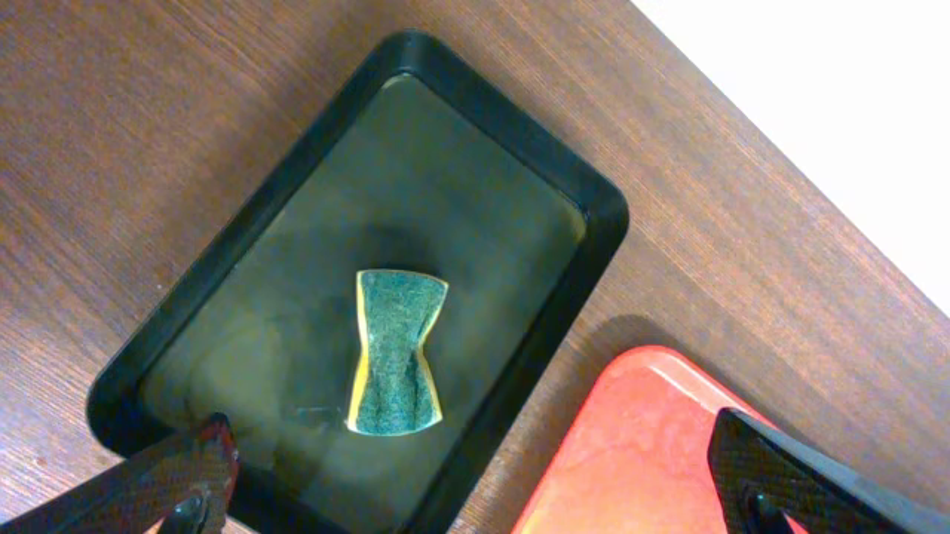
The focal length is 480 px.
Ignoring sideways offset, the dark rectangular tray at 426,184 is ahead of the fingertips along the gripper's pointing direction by 24 centimetres.
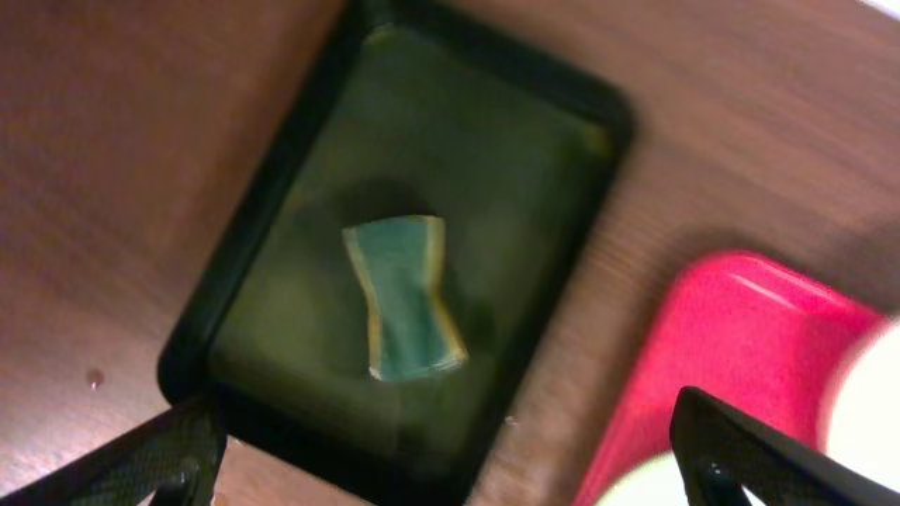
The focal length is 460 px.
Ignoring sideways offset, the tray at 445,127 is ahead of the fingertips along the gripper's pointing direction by 23 centimetres.
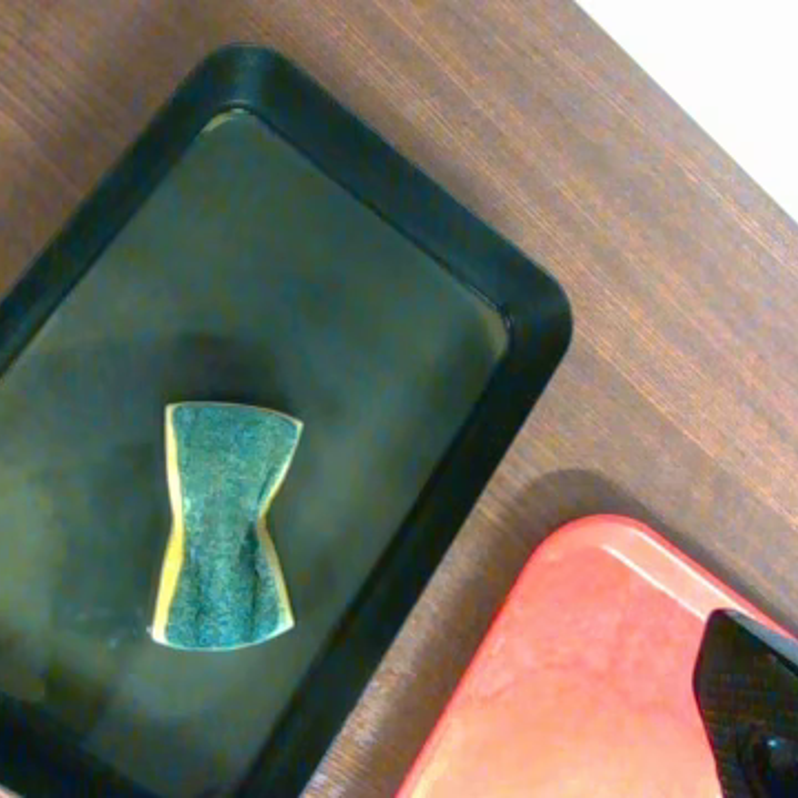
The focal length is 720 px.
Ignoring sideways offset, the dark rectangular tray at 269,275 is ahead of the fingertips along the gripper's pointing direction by 24 centimetres.
